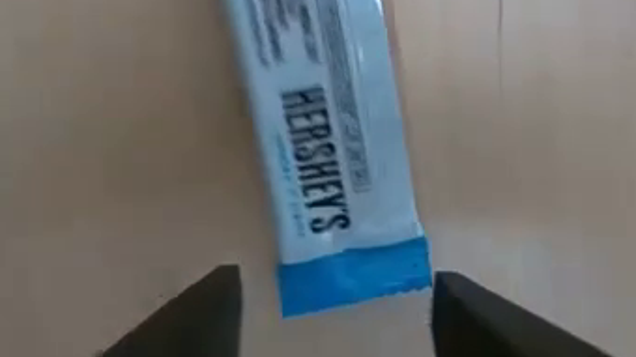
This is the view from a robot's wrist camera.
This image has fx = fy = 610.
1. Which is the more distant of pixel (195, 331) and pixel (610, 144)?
Pixel (610, 144).
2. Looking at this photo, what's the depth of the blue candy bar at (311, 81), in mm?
~118 mm.
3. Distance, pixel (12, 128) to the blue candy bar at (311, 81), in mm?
~70 mm.
